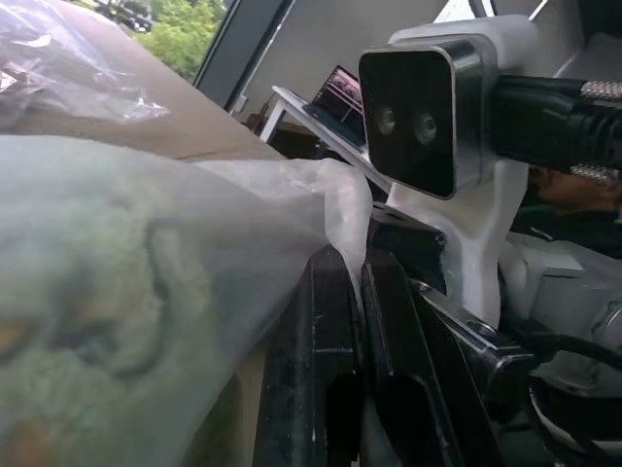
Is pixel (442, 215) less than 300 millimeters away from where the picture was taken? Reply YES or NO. YES.
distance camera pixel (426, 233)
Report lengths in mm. 115
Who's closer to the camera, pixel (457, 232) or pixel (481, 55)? pixel (481, 55)
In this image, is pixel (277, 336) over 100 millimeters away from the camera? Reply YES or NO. NO.
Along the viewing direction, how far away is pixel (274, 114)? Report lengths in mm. 1254
